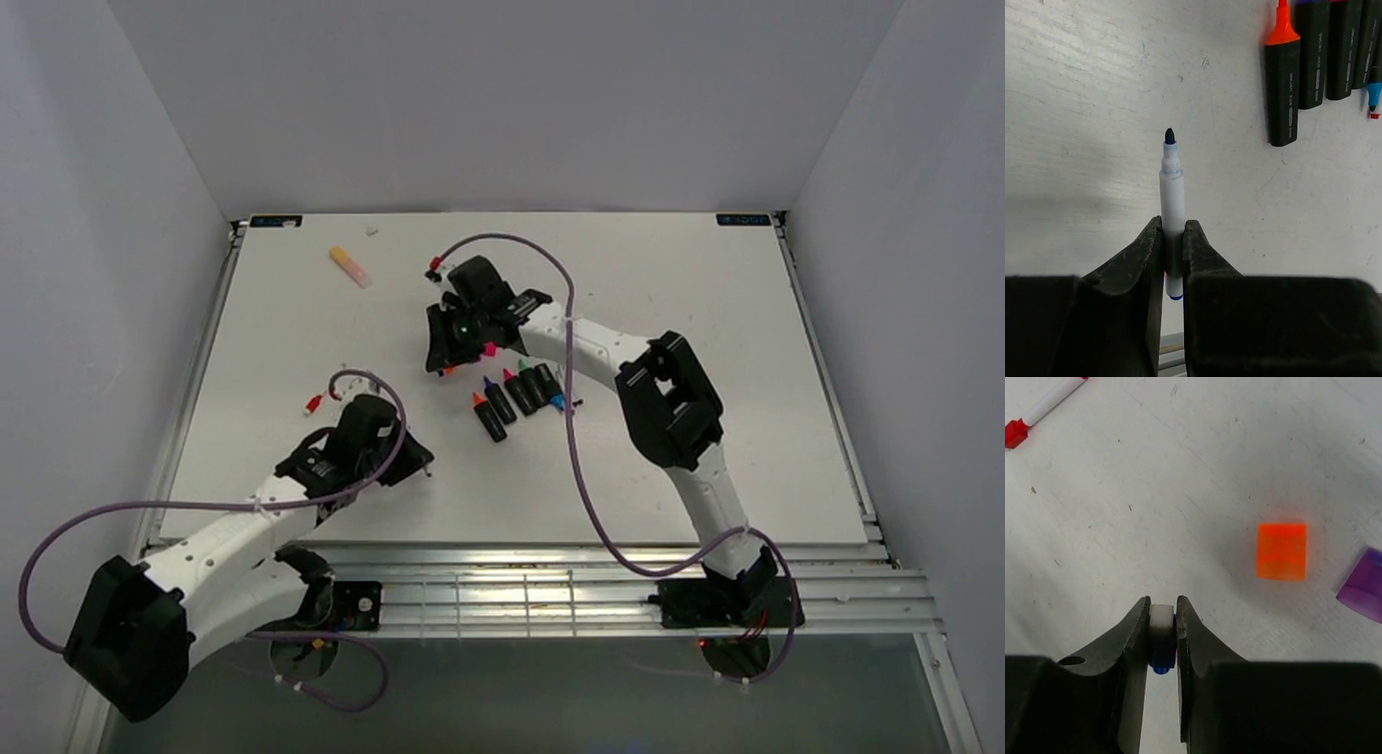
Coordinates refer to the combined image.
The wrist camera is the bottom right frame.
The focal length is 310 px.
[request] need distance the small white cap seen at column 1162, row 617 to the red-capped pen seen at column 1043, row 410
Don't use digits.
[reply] two hundred eight millimetres
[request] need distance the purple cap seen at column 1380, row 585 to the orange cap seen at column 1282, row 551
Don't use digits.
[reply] forty-nine millimetres
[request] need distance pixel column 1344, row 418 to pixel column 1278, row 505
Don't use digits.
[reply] fifty-two millimetres
